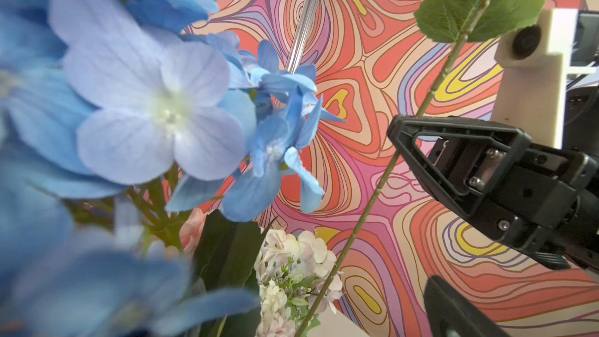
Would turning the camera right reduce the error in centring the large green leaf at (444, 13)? yes
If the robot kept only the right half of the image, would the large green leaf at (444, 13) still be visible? yes
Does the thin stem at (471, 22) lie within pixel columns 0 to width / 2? no
